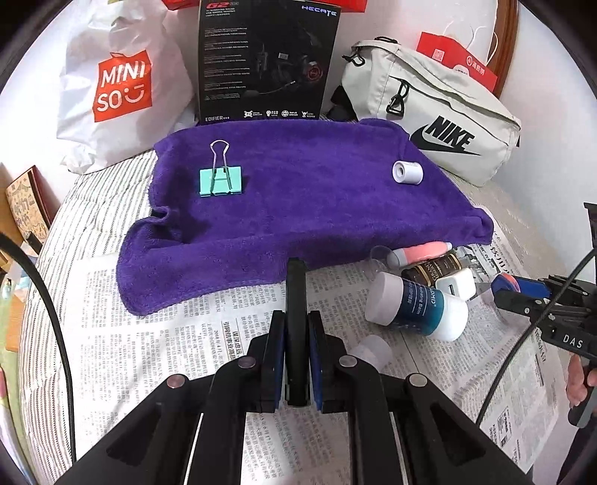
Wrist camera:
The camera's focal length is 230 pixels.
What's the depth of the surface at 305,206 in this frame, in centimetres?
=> 21.4 cm.
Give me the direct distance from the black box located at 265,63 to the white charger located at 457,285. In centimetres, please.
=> 37.7 cm.
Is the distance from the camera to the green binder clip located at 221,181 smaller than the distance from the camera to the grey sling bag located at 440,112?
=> Yes.
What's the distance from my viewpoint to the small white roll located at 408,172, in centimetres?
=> 24.7 cm.
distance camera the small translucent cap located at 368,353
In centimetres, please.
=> 13.5 cm.
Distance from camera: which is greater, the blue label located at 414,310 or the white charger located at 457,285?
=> The white charger.
